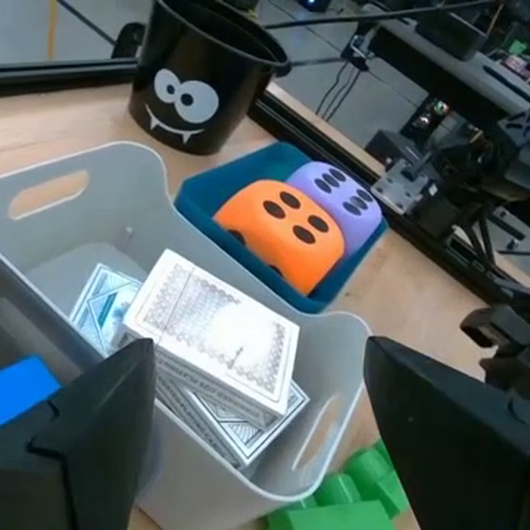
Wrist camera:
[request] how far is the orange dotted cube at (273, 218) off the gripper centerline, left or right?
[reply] 1.1in right
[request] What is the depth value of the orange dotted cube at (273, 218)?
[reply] 12.2in
